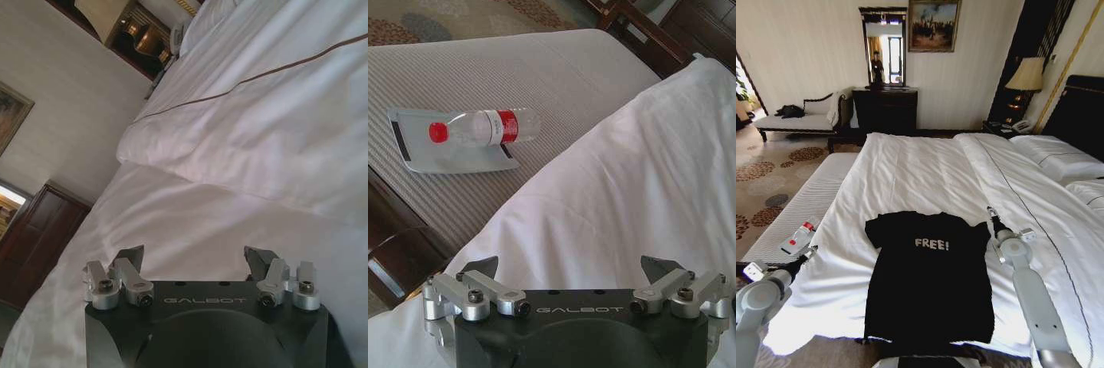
Find the distance between the small tray @ x=417, y=158 and the camera.
A: 48.0 centimetres B: 15.9 centimetres C: 23.0 centimetres D: 33.2 centimetres
A
The bench @ x=417, y=83 is it farther from camera than the spot at pixel x=564, y=160?
A: No B: Yes
B
How far into the scene is the spot at pixel x=371, y=268, counting from the camera?
A: 24.5 centimetres B: 49.3 centimetres C: 12.2 centimetres D: 6.1 centimetres
A
Find the depth of the spot at pixel x=648, y=112.
A: 236.7 centimetres B: 124.8 centimetres C: 65.8 centimetres
C
Order the spot at pixel x=726, y=150 and the spot at pixel x=684, y=158 by distance to the camera: which is closest?
A: the spot at pixel x=684, y=158 B: the spot at pixel x=726, y=150
A
Is the spot at pixel x=671, y=158 nearer to the camera than the spot at pixel x=537, y=217, or the other way round?
A: the spot at pixel x=671, y=158 B: the spot at pixel x=537, y=217
B
